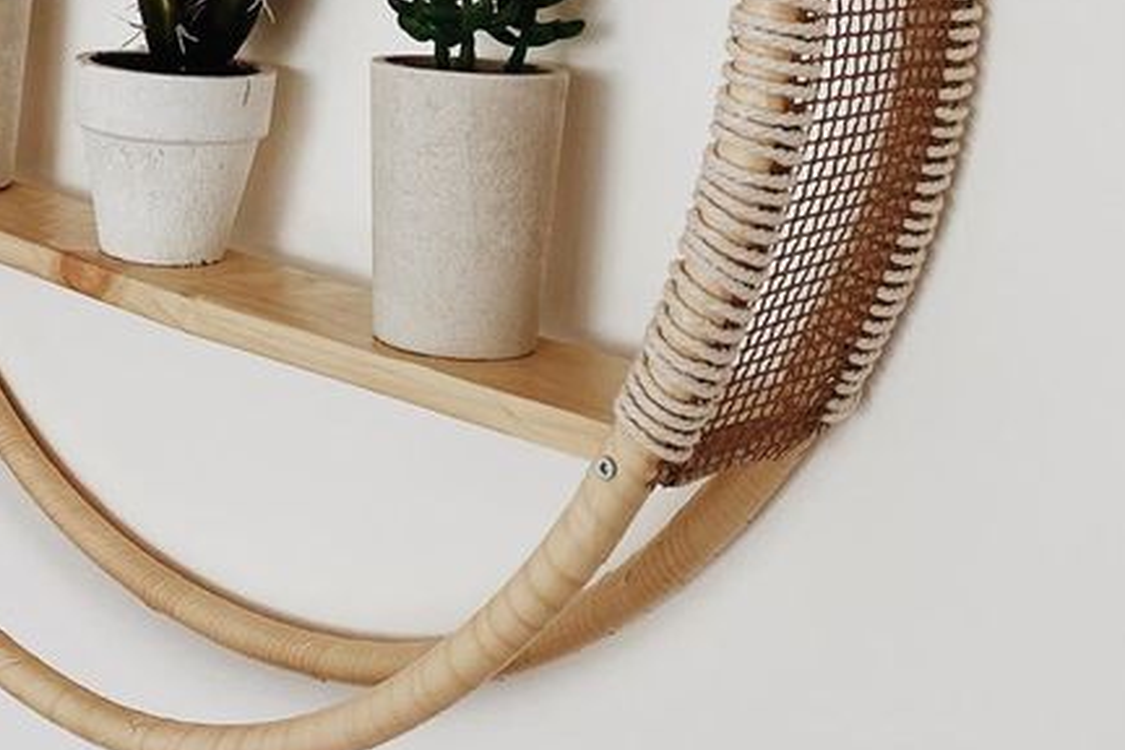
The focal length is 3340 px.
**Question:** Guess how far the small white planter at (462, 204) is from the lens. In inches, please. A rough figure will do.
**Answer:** Roughly 42 in.

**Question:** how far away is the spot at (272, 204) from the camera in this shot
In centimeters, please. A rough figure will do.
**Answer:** Approximately 124 cm.

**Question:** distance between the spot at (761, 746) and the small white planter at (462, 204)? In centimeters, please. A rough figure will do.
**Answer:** That's roughly 20 cm.

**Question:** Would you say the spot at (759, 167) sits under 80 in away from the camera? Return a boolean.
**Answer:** True

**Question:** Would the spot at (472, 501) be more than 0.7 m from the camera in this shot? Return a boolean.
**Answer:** True

